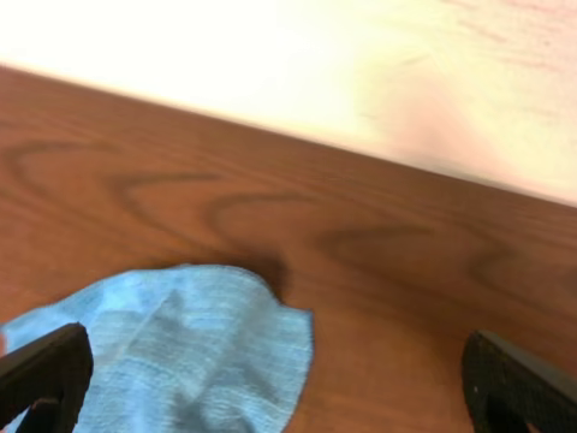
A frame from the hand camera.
How far past the fingertips, in the pointing direction, is the blue cloth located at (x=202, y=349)?
about 5.8 inches
State whether the blue cloth appears left or right of the gripper.
left
